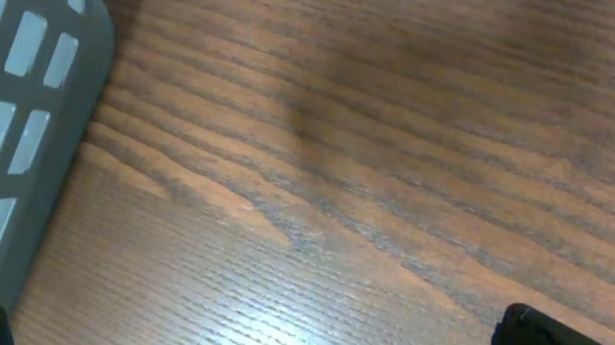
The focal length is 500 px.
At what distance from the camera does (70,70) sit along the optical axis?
18.3 cm

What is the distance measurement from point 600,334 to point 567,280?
0.071 ft

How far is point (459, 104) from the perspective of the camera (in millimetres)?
209

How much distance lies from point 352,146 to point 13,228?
14.0 cm

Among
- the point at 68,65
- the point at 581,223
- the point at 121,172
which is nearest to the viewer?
the point at 68,65

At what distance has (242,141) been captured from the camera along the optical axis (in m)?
0.218

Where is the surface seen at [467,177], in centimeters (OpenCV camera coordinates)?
(6.2, 0.2, 20.7)

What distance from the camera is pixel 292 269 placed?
21.2 cm

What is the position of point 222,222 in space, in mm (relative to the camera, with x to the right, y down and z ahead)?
(-37, 21, 216)

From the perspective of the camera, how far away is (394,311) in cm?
20.7

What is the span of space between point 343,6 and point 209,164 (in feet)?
0.292

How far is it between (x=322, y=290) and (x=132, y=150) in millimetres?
105

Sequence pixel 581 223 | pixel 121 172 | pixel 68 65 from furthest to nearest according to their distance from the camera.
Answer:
pixel 121 172
pixel 581 223
pixel 68 65

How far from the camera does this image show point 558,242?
20.2cm

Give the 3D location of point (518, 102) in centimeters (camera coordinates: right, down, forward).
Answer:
(8.2, -2.8, 20.7)

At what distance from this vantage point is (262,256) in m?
0.214

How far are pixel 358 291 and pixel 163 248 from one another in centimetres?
8.6

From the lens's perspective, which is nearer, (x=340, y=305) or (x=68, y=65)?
(x=68, y=65)

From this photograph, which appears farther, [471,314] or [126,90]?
[126,90]

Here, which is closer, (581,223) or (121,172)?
(581,223)

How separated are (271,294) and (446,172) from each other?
0.285 ft

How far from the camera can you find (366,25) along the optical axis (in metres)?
0.215

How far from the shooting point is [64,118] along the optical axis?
19.4 cm
